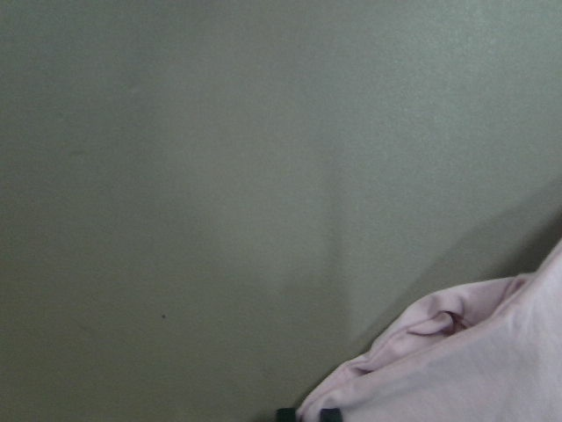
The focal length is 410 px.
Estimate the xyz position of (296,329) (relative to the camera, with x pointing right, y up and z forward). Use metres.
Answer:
(0.006, -0.046, 0.161)

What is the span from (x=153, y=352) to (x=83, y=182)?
0.071m

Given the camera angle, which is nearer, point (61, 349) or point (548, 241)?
point (61, 349)

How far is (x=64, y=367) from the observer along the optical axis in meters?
0.152

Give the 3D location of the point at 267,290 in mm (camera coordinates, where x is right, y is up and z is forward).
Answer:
(-6, -30, 161)

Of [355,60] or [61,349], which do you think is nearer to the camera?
[61,349]

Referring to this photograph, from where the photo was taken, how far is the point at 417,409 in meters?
0.153

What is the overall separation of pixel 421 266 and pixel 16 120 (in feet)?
0.558

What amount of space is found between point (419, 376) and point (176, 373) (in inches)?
3.57

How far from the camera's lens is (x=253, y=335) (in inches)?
6.27

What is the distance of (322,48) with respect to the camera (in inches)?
6.74

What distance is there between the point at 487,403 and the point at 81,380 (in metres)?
0.153

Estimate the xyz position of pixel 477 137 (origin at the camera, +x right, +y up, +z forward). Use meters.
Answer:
(0.084, 0.033, 0.175)

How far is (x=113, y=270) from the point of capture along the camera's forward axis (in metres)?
0.156

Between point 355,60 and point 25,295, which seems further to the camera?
point 355,60

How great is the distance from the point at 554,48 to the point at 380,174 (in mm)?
102

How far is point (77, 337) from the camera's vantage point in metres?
0.153

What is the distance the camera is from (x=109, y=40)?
163 mm

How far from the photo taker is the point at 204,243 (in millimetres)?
160

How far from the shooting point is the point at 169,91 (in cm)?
16.4

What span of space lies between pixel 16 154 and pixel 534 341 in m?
0.208
